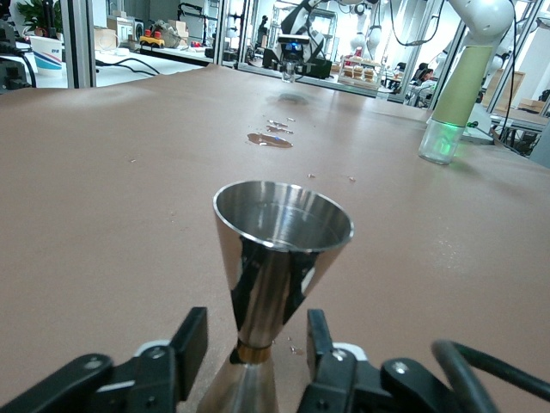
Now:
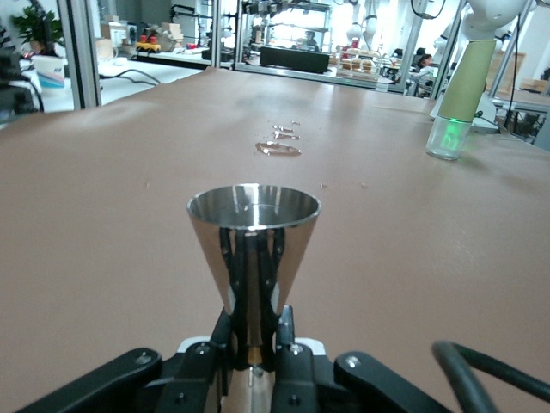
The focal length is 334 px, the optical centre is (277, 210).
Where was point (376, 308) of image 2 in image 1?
[350, 289]
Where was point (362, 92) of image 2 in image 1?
[361, 98]
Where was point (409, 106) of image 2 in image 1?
[407, 114]
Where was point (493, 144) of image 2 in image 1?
[486, 154]
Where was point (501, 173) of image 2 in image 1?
[491, 179]
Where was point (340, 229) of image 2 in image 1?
hidden
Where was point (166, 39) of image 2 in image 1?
[170, 35]
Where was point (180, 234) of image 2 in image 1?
[158, 207]
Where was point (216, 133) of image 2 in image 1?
[209, 122]
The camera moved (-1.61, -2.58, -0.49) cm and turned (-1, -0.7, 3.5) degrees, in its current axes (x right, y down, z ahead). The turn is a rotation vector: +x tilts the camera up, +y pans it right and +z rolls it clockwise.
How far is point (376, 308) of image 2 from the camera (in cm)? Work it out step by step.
In image 1: (350, 289)
Lens distortion: small
With the camera's turn undone = (350, 289) rotated by (1, 0.7, -3.5) degrees = (359, 278)
Shift in y = 278 − 308 = -30 px
Pixels from centre = 278 − 210 = 68 px
Depth = (focal length × move down − pixels from centre × move ahead) ÷ shift = (334 × (-2.58) − 68 × (-0.49)) ÷ (-30) = (-861.72 − (-33.32)) ÷ (-30) = -828.4 ÷ (-30) = 27.6 cm
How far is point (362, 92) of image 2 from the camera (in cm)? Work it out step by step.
In image 1: (361, 98)
Lens distortion: small
With the camera's turn undone = (361, 98) rotated by (1, 0.7, -3.5) degrees = (359, 86)
Shift in y = 86 − 92 = -6 px, too small to triangulate
Depth ≈ 164.2 cm
